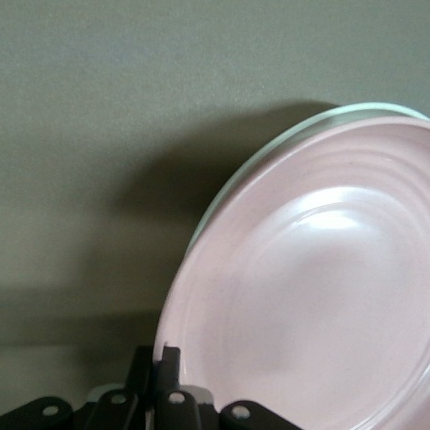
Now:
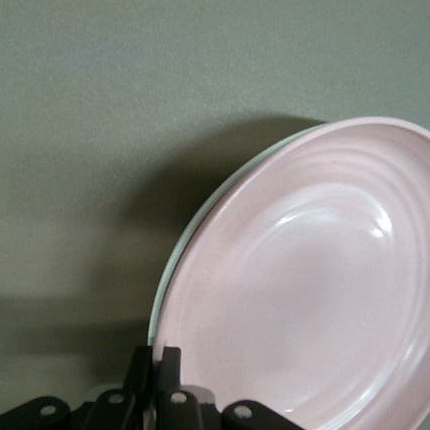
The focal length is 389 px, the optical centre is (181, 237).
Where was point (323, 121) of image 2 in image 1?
[337, 105]
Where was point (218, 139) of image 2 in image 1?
[238, 121]
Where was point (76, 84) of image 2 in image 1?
[105, 65]
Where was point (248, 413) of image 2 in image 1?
on the gripper
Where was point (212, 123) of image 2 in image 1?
[233, 106]
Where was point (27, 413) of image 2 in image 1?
on the gripper
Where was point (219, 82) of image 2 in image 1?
[240, 66]
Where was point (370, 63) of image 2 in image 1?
[382, 49]
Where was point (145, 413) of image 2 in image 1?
on the gripper
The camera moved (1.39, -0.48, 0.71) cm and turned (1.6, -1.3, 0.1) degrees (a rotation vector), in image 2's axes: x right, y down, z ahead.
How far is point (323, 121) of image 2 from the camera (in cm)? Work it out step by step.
Match in image 1: (337, 105)
Lens distortion: small
Corrected for the turn = (337, 105) rotated by (-1.6, 1.3, -0.1) degrees = (346, 116)
Parallax in x = 346 - 323 = 23 px
Pixels from centre = 346 - 181 = 165 px
Depth = (focal length · move right - pixels from centre · move ahead) / parallax = (389 · 1.39 - 165 · 0.71) / 23 = (540.71 - 117.15) / 23 = 423.56 / 23 = 18.4 cm
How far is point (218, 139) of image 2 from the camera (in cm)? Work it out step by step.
Match in image 1: (238, 121)
Lens distortion: small
Corrected for the turn = (238, 121) rotated by (-1.6, 1.3, -0.1) degrees = (246, 132)
Parallax in x = 246 - 218 = 28 px
Pixels from centre = 246 - 181 = 65 px
Depth = (focal length · move right - pixels from centre · move ahead) / parallax = (389 · 1.39 - 65 · 0.71) / 28 = (540.71 - 46.15) / 28 = 494.56 / 28 = 17.7 cm
